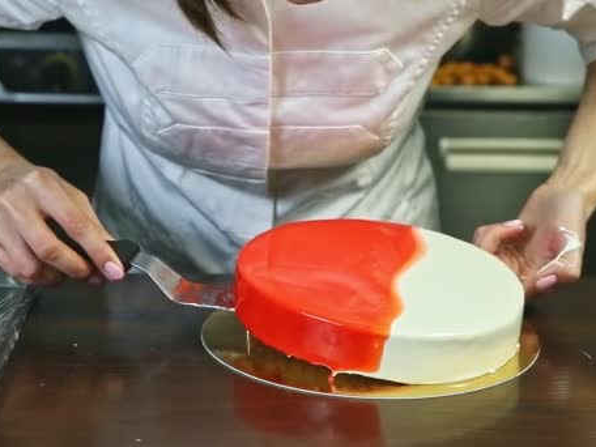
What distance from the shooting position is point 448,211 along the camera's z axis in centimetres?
158

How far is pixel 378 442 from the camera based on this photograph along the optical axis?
609 millimetres

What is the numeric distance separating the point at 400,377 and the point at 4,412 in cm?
24

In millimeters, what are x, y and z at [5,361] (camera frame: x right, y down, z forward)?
(-189, 89, 705)

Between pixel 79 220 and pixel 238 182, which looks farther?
pixel 238 182

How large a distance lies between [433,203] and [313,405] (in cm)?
50

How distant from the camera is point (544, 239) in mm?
832

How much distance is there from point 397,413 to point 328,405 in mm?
42

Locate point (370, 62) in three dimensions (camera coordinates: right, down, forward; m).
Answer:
(0.06, -0.13, 0.87)

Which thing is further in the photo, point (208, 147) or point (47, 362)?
point (208, 147)

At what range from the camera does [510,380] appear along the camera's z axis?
694 millimetres

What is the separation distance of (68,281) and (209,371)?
190 millimetres

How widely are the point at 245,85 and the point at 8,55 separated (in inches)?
29.0

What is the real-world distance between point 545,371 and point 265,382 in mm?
185

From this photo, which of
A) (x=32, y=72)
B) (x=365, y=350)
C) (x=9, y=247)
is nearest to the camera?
(x=365, y=350)

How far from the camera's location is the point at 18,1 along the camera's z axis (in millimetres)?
891

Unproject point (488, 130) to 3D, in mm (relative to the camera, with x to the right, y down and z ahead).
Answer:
(267, -131, 1522)

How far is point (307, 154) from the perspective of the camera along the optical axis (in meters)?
0.91

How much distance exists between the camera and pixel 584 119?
95 cm

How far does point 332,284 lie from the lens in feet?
2.31

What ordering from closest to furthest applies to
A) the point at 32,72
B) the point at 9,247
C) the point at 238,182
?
the point at 9,247 → the point at 238,182 → the point at 32,72

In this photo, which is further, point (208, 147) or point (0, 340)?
point (208, 147)

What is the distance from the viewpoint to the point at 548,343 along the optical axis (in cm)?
76
